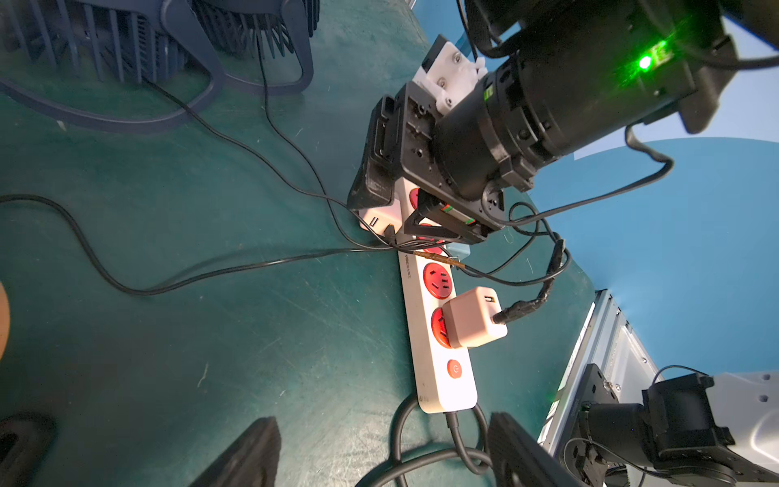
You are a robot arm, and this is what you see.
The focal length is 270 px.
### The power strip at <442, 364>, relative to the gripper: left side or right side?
Right for the power strip at <442, 364>.

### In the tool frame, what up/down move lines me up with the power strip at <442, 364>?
You'd move 3.8 in down.

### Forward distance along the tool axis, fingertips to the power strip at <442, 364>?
4.4 in or so.

